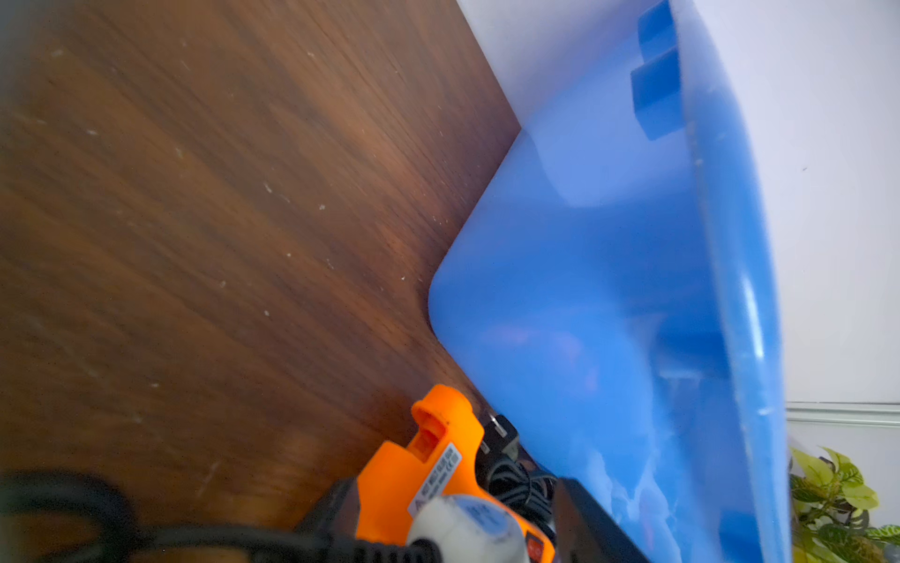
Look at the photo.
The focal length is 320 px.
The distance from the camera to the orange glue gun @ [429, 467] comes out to 123 mm.
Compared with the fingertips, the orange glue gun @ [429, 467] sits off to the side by 8 mm left.
